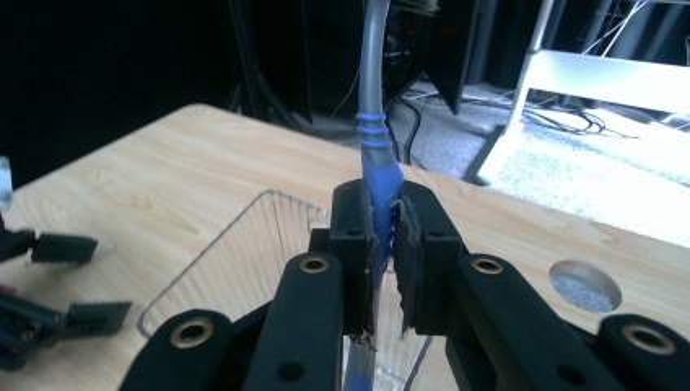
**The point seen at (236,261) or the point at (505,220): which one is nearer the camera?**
The point seen at (236,261)

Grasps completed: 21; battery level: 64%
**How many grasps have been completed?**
21

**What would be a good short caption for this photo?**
Robot gripper at work over a table

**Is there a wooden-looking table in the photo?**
Yes

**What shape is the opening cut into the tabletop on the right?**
Round

